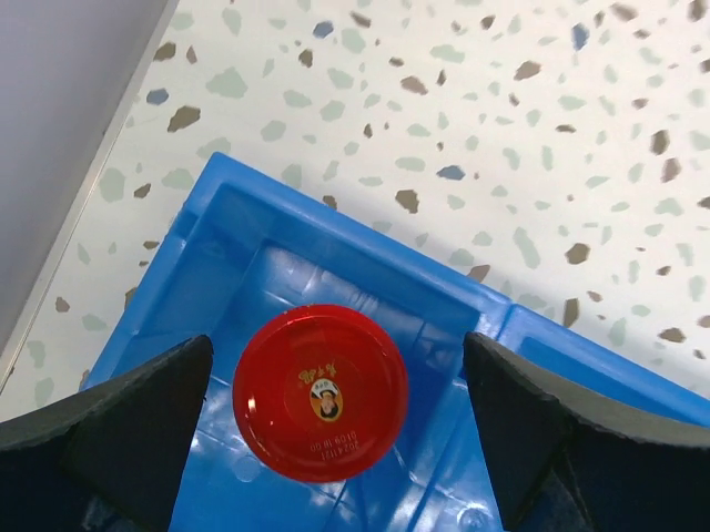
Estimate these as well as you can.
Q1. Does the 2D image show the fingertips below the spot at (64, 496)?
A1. no

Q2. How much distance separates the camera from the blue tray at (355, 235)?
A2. 19.5 centimetres

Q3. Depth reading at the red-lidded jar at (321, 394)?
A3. 16.1 centimetres

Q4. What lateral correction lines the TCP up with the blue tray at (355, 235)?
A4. 0.6 centimetres right

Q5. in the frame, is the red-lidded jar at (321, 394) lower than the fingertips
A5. yes

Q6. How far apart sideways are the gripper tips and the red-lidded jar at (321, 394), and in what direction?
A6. 0.7 centimetres left

